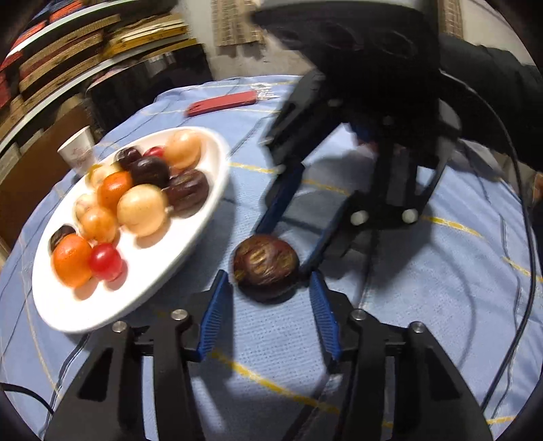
Tell me the distance from the viewpoint to the surface at <239, 256>. Answer in cm.

11.8 centimetres

Which is nearer to us in this shot, the surface at <267, 329> or the surface at <151, 332>?

the surface at <151, 332>

Relative to the camera, is the surface at <180, 56> farther off than the surface at <423, 315>? Return a boolean.

true

The surface at <180, 56> is how far from the surface at <239, 256>? Answer in cm.

161.7 centimetres

Guess how far the surface at <415, 125> is from the lens. Answer in cm.

8.5 centimetres

How far does the surface at <415, 125> sit from the surface at <151, 332>? Answer in cm.

16.4 centimetres

Would you say the surface at <350, 335> sits under 4 centimetres away from the camera? Return a boolean.

false

